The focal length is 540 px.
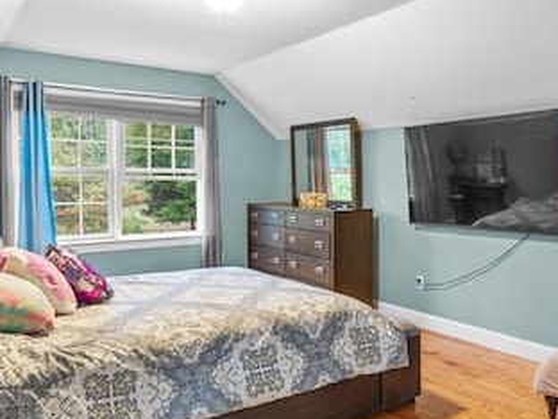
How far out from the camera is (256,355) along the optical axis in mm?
2516

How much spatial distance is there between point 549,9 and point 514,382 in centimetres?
227

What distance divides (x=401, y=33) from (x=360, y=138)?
1.58 meters

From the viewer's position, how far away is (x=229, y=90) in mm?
5917

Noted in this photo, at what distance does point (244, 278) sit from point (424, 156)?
1.82m

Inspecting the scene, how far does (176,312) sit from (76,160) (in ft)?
10.5

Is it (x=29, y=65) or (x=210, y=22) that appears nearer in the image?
(x=210, y=22)

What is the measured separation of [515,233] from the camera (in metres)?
3.73

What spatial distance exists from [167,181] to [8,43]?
181 centimetres

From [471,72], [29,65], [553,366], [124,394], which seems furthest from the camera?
[29,65]

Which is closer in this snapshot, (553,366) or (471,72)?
(553,366)

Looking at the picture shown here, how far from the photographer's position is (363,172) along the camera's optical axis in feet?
16.8

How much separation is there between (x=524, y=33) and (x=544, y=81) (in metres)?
0.43

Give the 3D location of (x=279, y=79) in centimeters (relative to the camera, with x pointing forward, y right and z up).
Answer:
(513, 4, 124)

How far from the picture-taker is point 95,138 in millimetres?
5492

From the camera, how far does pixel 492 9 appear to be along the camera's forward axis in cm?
295

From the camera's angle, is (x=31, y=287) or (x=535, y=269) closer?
(x=31, y=287)

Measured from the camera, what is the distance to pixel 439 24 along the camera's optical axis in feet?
10.9

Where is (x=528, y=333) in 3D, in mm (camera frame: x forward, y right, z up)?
(3687, 1799, -895)

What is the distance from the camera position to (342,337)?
108 inches

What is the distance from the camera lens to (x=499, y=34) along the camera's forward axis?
10.2ft

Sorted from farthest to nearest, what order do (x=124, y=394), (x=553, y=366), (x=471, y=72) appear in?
(x=471, y=72) → (x=553, y=366) → (x=124, y=394)

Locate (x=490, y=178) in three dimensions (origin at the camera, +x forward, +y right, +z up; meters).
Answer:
(3.75, 1.56, 0.23)
